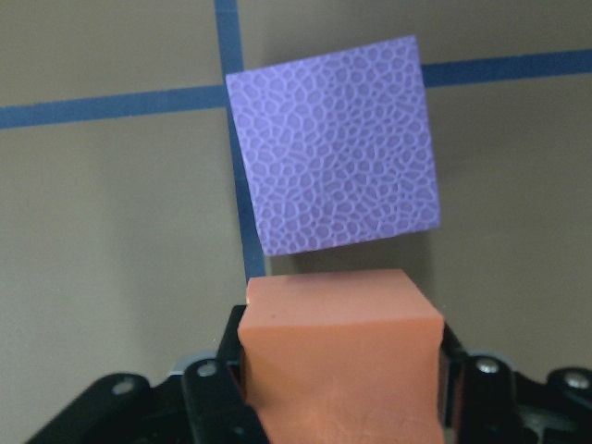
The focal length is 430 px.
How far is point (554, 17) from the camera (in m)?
0.184
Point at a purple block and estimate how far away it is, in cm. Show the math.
Pixel: (335, 157)
Edge pixels: (319, 55), (357, 242)
Size in pixels = √((357 - 319)² + (242 - 55)²) = 191 px
Actual size ≈ 5.9 cm
Depth = focal length × actual size / size in pixels = 430 × 5.9 / 191 = 13.3 cm
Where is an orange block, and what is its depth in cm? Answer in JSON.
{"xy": [338, 361], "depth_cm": 12.8}
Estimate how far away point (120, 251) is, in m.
0.212
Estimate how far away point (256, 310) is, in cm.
13.7
